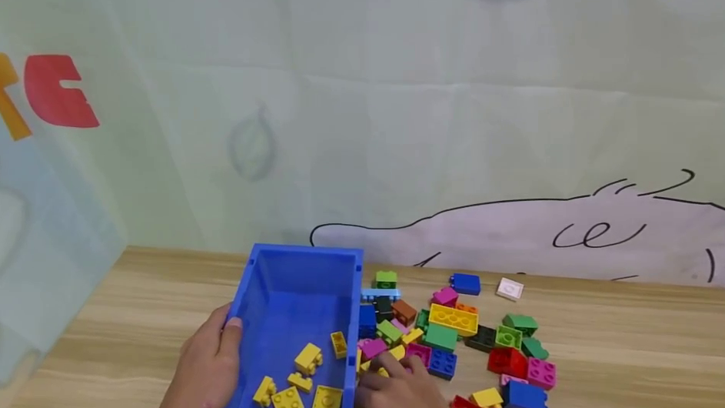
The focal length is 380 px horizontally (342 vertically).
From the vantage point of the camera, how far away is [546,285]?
61.5cm

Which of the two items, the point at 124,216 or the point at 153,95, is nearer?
the point at 153,95

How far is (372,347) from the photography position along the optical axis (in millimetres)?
480

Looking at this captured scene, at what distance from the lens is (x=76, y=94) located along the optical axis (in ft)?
1.442

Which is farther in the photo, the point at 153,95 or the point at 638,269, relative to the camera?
the point at 638,269

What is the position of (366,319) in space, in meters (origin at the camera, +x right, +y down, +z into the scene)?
(0.005, 0.177, 0.511)

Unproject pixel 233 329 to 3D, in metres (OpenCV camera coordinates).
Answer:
(-0.138, 0.149, 0.384)

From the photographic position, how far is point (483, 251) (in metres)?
0.594

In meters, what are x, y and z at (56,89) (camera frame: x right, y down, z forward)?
(-0.364, -0.151, 0.428)

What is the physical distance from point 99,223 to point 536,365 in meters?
0.655

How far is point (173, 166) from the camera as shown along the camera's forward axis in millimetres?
504

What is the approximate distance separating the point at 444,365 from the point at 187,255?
1.460 feet

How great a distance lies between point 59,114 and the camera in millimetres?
439

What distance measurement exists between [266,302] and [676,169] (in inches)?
21.86

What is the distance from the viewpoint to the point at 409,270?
2.045 ft

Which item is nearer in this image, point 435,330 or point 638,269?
point 435,330

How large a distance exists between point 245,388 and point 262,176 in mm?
304

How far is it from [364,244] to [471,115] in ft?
0.850

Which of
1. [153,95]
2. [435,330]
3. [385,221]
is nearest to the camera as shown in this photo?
[153,95]

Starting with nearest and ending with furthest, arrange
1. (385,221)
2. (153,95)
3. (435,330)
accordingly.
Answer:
1. (153,95)
2. (435,330)
3. (385,221)

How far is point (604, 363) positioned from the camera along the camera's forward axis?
517 millimetres

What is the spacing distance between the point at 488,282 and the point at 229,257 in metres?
0.431

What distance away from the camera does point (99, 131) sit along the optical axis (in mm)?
466
